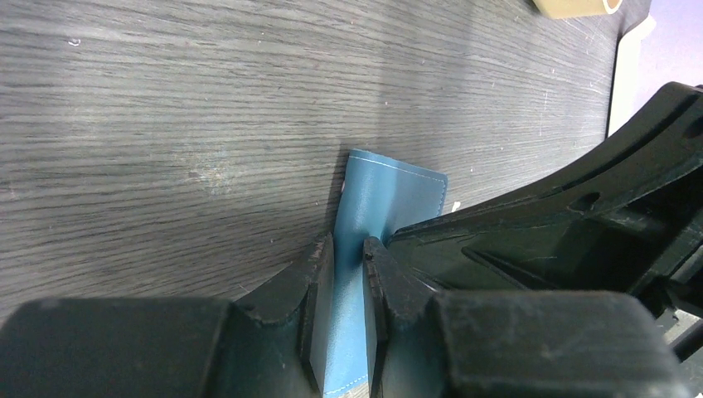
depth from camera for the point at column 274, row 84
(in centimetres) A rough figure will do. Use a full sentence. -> Seen from the camera, the point at column 274, row 84 lies at a depth of 12cm.
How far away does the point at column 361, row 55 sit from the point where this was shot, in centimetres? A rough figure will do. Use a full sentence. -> Measured from the camera, the point at column 361, row 55 is 14cm away.
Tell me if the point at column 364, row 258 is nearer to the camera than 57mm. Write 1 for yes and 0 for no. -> 0
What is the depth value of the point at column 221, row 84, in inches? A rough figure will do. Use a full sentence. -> The distance from the camera to the point at column 221, row 84 is 4in.
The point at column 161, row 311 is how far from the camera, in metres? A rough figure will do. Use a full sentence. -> Looking through the camera, the point at column 161, row 311 is about 0.03m away.
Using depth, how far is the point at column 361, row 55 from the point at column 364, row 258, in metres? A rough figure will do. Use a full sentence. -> A string stretched from the point at column 361, row 55 to the point at column 364, row 258 would measure 0.08m.
